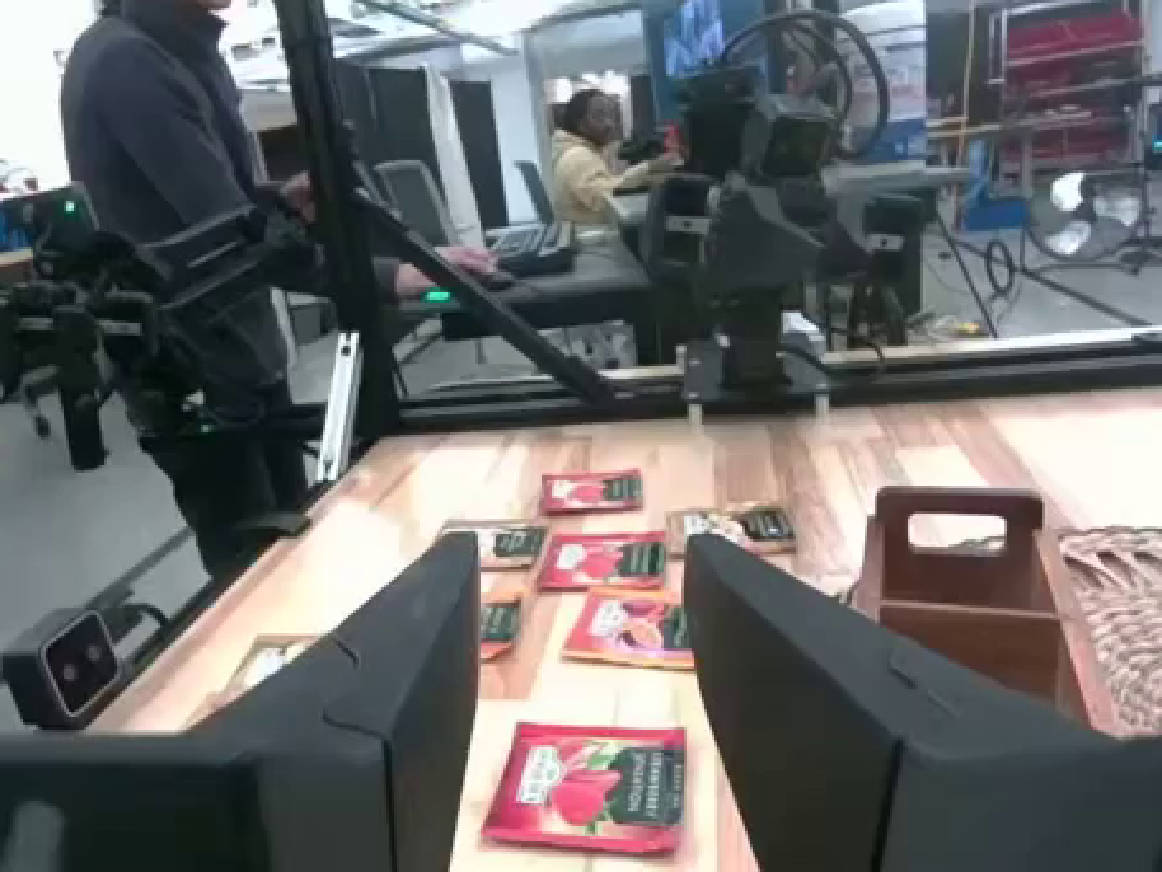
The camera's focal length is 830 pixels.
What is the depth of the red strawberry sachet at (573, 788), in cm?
33.6
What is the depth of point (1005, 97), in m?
4.391
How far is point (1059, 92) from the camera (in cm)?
429.7
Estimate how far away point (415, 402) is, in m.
0.854
